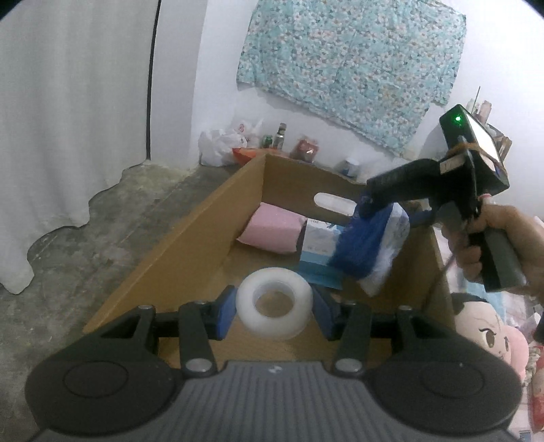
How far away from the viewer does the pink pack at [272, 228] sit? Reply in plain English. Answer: Looks like 41.5 cm.
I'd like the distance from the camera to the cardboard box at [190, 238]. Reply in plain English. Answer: Close to 26.8 cm.
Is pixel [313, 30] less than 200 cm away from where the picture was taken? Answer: Yes.
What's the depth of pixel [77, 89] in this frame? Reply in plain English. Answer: Looks like 65.1 cm.
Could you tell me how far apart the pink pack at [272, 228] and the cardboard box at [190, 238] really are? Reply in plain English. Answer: approx 17.2 cm
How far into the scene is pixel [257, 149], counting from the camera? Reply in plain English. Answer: Roughly 143.5 cm.
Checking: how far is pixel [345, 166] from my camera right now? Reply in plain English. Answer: Somewhere near 171.3 cm.
